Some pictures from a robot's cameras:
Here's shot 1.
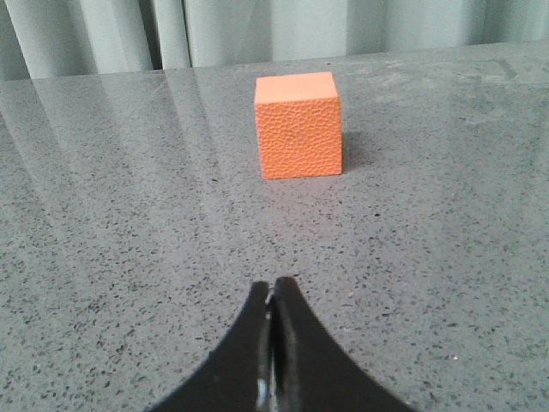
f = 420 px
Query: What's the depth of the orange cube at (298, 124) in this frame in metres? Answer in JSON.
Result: {"value_m": 0.293}
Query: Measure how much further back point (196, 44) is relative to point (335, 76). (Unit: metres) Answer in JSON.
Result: {"value_m": 0.082}
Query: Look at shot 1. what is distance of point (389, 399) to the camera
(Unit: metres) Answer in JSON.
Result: {"value_m": 0.063}
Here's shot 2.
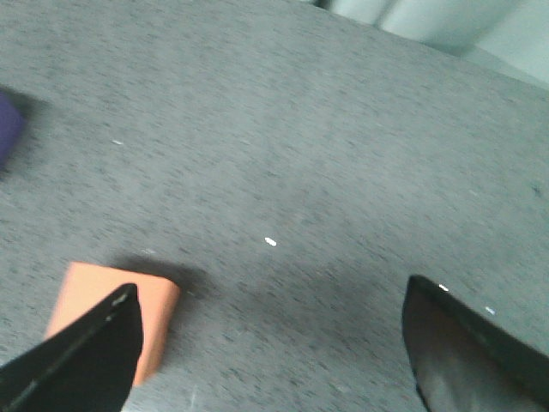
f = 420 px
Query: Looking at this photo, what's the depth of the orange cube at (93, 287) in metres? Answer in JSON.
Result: {"value_m": 0.250}
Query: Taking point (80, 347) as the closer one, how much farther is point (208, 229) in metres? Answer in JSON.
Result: {"value_m": 0.250}
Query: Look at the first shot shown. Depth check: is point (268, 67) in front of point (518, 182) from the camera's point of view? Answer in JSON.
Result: {"value": false}
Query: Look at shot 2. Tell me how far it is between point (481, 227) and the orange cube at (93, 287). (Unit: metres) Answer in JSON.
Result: {"value_m": 0.308}
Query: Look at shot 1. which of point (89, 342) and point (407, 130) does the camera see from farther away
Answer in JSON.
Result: {"value": "point (407, 130)"}
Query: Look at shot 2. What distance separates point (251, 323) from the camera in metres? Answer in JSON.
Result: {"value_m": 0.314}
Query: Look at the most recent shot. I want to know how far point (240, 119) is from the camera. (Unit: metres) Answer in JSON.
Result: {"value_m": 0.362}
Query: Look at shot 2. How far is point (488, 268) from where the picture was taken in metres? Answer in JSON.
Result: {"value_m": 0.355}
